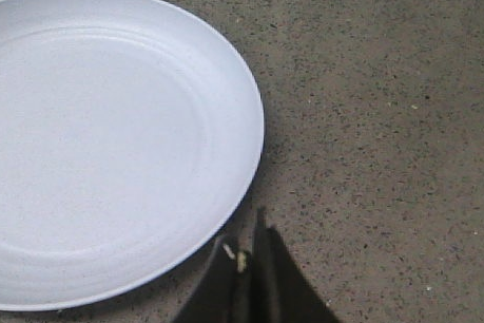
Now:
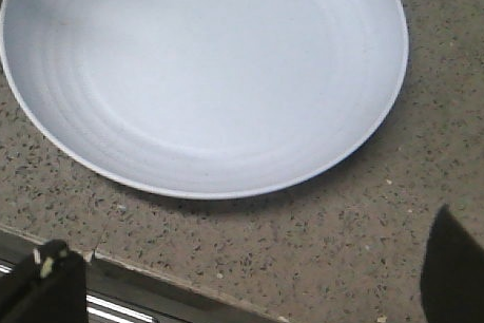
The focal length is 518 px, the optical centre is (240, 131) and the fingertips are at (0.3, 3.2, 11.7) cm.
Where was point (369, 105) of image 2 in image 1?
[237, 173]
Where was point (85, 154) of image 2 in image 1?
out of view
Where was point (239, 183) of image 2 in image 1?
[119, 278]
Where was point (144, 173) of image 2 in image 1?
[16, 291]
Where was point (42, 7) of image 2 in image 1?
out of view
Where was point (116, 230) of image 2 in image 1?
out of view
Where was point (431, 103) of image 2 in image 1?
[299, 159]
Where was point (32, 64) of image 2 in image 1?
out of view
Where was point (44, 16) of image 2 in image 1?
out of view
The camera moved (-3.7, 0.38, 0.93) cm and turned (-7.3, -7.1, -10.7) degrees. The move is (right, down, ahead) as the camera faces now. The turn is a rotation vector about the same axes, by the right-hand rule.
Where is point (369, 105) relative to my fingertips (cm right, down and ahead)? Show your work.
Match in image 1: (237, 173)
Lens distortion: small
Without the rotation = (237, 173) rotated by (7.3, 7.1, 10.7) degrees = (299, 112)
Disparity in x = 299 − 369 = -70 px
Pixels from centre = 299 − 240 = 59 px
Depth = (focal length × move right − pixels from centre × move ahead) / disparity = (518 × (-3.7) − 59 × 0.93) / (-70) = (-1916.6 − 54.87) / (-70) = -1971.47 / (-70) = 28.2 cm
Right of the camera = (x − centre x) × depth / focal length = (369 − 240) × 28.2 / 518 = 7.0 cm
Down from the camera = (y − centre y) × depth / focal length = (105 − 131) × 28.2 / 518 = -1.4 cm
From the fingertips = (right, down, depth) − fingertips = (7.0, -1.4, 28.2) − (0.3, 3.2, 11.7) = (6.7, -4.6, 16.5) cm
Between the fingers? no
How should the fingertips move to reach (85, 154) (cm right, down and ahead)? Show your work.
Match in image 1: out of view, so can't triangulate
Depth ≈ 25.3 cm
Right of the camera = (x − centre x) × depth / focal length = (85 − 240) × 25.3 / 518 = -7.6 cm
Down from the camera = (y − centre y) × depth / focal length = (154 − 131) × 25.3 / 518 = 1.1 cm
From the fingertips = (right, down, depth) − fingertips = (-7.6, 1.1, 25.3) − (0.3, 3.2, 11.7) = (-7.9, -2.1, 13.6) cm
Between the fingers? no
